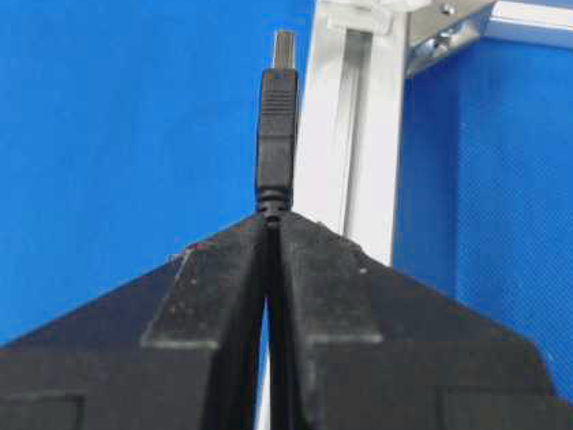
Calculate the distance from the surface at 378,174 to the surface at 130,105. (in inches) Roughly is fine.
approx. 3 inches
I need the actual distance from the surface at 333,249 to the surface at 21,422, not the on-screen one. (in inches) Roughly is fine.
approx. 2 inches
Give me the depth of the surface at 333,249. (in inches) Roughly is fine.
approx. 5 inches
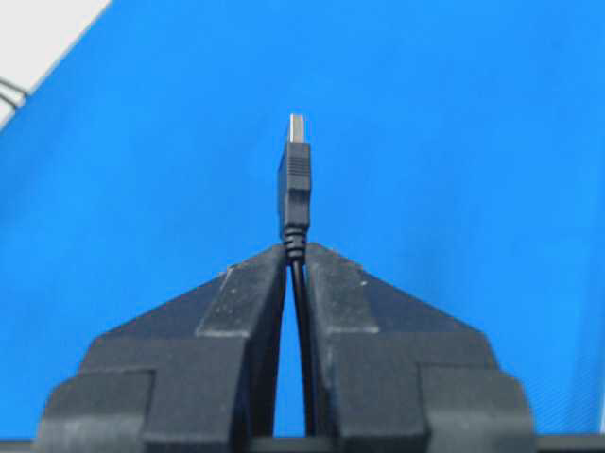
Calculate the distance from the surface at 488,98 to the surface at 405,433. (in inches) Roughly is fine.
approx. 10 inches
I need the actual distance from the surface at 536,145 to the surface at 475,264, not the on-screen one. (in inches) Roughly is fine.
approx. 3 inches
Give me the depth of the surface at 247,43. (in inches) Roughly is fine.
approx. 12 inches
